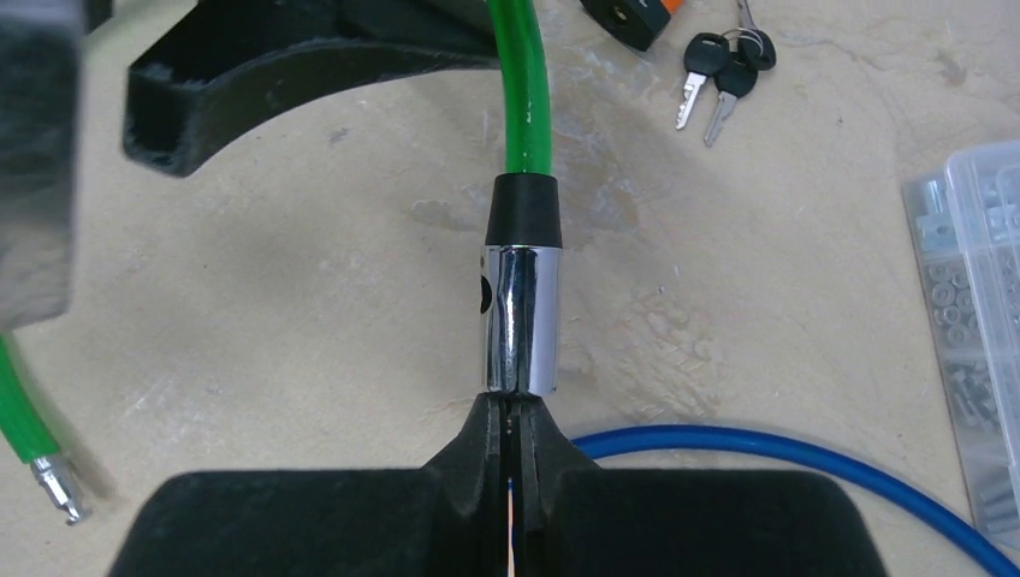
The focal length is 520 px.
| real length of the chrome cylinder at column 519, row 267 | 1.4 in |
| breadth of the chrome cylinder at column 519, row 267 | 0.8 in |
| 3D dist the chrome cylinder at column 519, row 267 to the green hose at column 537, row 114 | 1.6 in |
